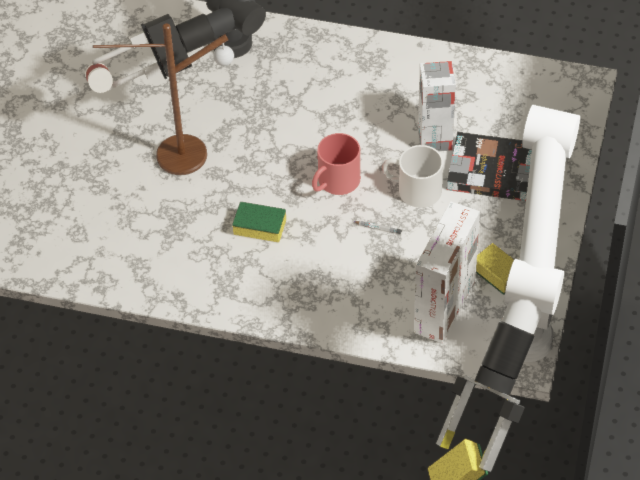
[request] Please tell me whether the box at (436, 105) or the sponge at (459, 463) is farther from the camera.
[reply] The box
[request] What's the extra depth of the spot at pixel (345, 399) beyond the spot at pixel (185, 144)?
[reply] ~2.0 feet
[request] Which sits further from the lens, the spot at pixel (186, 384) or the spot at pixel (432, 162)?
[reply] The spot at pixel (186, 384)
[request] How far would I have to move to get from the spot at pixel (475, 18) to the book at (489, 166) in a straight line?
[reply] ~4.9 feet
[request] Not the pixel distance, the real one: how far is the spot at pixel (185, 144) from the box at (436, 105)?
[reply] ~1.7 feet
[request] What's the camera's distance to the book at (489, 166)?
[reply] ~12.9 feet
